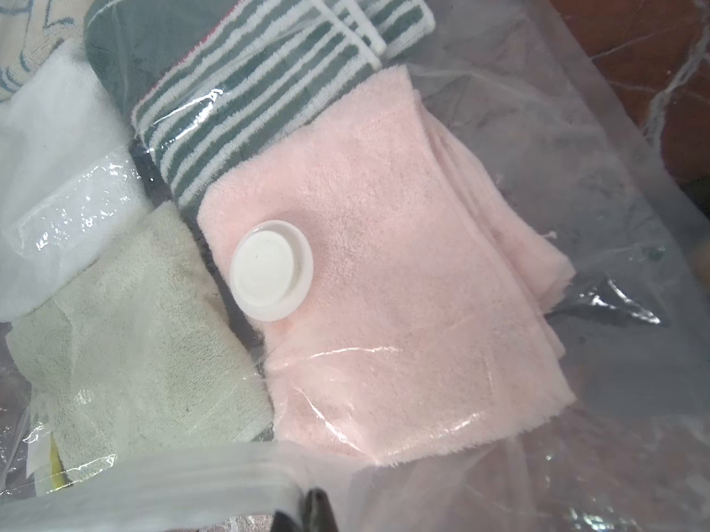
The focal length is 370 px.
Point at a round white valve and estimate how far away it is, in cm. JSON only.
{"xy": [272, 271], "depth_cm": 16.9}
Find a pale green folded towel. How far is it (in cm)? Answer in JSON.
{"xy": [139, 348], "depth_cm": 24.0}
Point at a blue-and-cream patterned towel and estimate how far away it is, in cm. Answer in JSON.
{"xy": [22, 15], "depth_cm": 31.9}
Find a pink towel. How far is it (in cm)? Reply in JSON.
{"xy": [385, 360], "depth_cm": 16.8}
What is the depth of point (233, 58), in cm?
22.1
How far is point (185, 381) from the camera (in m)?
0.23
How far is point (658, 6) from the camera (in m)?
0.20
